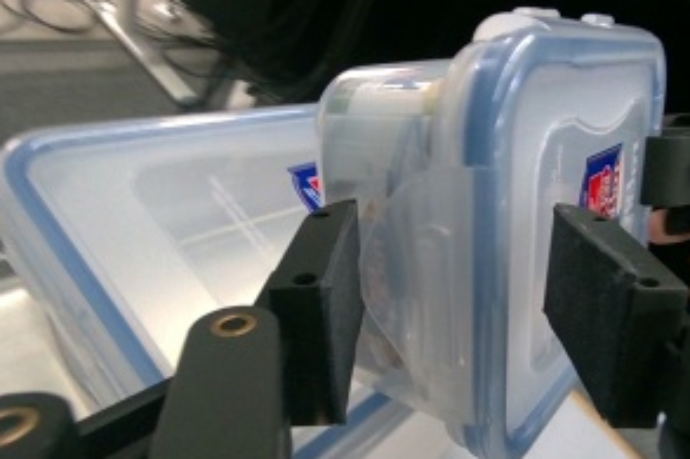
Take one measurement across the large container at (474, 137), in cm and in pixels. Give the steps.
Real span ≈ 10.2 cm
Edge pixels: (446, 424), (504, 14)
Span in pixels = sqrt((504 - 446)^2 + (424 - 14)^2) = 414 px
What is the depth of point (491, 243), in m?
0.104
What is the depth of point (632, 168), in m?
0.178
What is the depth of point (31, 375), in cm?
16.4
